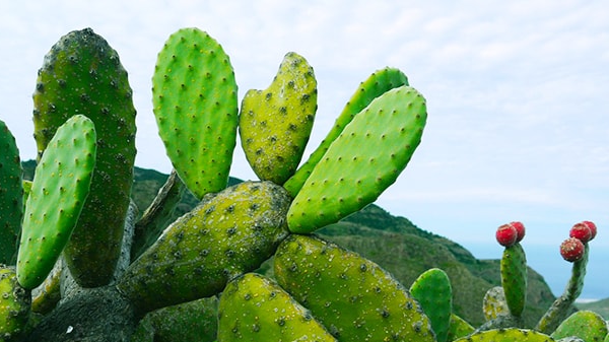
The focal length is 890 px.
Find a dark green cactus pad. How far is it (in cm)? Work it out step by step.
Position in the image: (114, 122)
Endpoints: (79, 30), (106, 282)
Size in pixels = √((106 - 79)² + (282 - 30)²) = 253 px
Physical size ≈ 32.8 cm
Distance = focal length · physical size / size in pixels = 890 · 32.8 / 253 = 115.4 cm
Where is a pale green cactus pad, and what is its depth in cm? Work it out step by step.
Position in the image: (57, 198)
Endpoints: (26, 287), (83, 117)
Size in pixels = √((83 - 26)² + (287 - 117)²) = 179 px
Physical size ≈ 21.2 cm
Distance = focal length · physical size / size in pixels = 890 · 21.2 / 179 = 105.4 cm
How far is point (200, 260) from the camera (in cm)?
115.0
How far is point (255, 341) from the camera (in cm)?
107.0
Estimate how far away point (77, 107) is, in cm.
115.2
